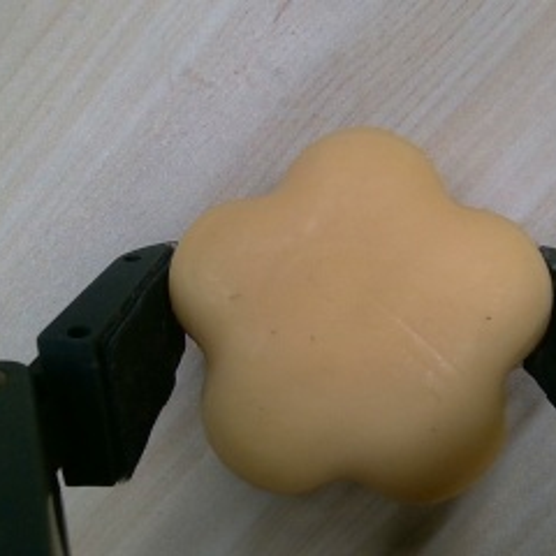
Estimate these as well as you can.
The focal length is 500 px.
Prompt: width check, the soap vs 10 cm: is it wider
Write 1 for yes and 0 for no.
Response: 0

